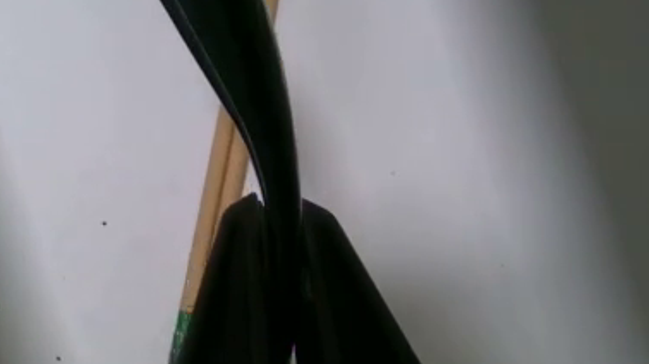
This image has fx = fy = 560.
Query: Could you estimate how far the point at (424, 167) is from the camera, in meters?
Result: 0.195
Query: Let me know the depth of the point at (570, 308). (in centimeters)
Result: 19.5
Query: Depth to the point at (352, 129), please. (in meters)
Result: 0.195
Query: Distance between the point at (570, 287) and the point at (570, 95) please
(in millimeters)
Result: 63
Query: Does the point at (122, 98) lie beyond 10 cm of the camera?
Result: yes
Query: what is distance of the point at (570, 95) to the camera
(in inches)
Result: 7.8
